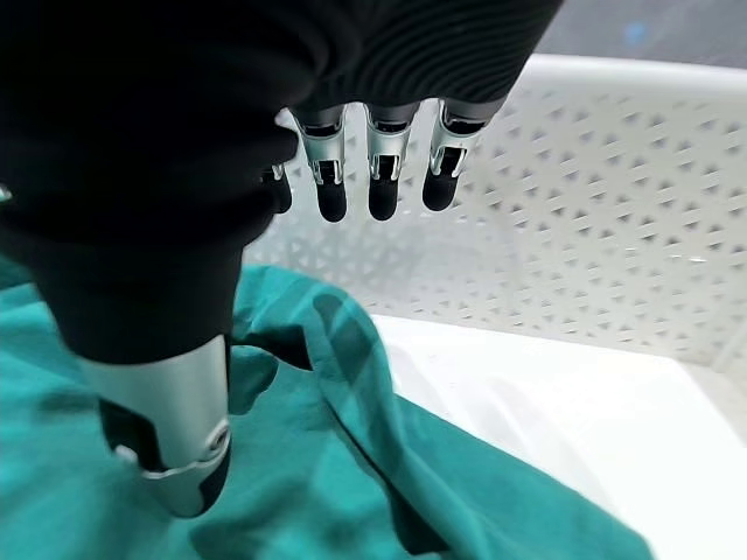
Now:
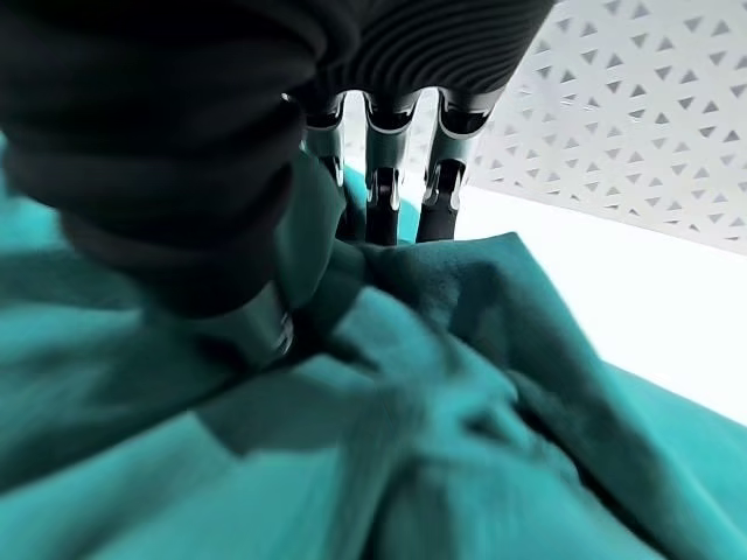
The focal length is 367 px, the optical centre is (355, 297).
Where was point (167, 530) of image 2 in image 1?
out of view
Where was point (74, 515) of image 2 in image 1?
out of view
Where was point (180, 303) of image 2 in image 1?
on the gripper
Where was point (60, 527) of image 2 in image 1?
out of view
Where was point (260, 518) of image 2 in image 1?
out of view
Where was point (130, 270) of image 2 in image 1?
on the gripper
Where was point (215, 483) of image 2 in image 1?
out of view
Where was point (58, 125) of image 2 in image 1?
on the gripper
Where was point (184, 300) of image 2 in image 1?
on the gripper
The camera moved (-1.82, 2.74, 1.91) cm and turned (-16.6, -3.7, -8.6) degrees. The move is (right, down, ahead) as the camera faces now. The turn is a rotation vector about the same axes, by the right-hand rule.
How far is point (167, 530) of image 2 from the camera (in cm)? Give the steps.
In image 1: out of view, so can't triangulate
Depth by eye ≈ 6.0 cm
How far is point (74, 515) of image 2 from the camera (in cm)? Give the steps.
In image 1: out of view, so can't triangulate
Depth by eye ≈ 6.3 cm
